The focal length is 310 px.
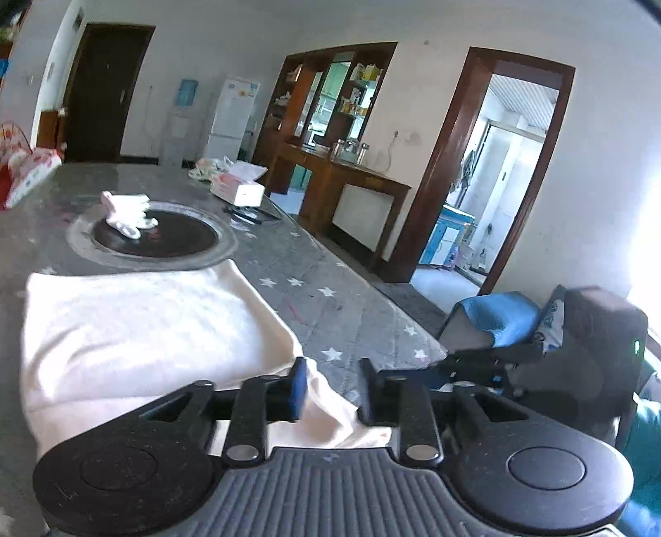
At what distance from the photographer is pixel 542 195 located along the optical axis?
1.453m

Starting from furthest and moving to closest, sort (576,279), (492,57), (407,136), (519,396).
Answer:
(407,136) > (492,57) > (576,279) > (519,396)

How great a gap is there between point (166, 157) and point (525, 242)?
4.258 metres

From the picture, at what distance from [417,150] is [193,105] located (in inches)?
125.06

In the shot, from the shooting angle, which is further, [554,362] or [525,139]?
[525,139]

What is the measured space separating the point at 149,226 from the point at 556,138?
202.9 cm

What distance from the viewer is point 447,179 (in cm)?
217.3

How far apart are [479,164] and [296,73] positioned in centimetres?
280.5

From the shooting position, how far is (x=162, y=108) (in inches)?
124.13

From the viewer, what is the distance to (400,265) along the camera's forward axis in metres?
2.471

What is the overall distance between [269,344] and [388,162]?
94.78 inches

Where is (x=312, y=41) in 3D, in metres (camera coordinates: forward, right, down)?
(3.168, -0.278, -3.393)

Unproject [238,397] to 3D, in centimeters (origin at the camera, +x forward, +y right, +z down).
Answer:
(8.4, -2.8, 3.2)

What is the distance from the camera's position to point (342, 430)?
0.728 feet

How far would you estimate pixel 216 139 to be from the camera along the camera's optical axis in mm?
3460

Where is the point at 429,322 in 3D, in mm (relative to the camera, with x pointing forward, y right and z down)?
(2113, 692, 231)

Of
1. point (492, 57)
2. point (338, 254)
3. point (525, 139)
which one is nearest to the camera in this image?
point (492, 57)

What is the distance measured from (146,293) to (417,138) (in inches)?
92.75

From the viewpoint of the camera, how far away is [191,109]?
11.021 feet

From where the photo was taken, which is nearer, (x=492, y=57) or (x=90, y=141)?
(x=492, y=57)

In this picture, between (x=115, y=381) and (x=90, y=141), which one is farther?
(x=90, y=141)

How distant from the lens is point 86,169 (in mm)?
651

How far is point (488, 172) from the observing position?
343.4 cm
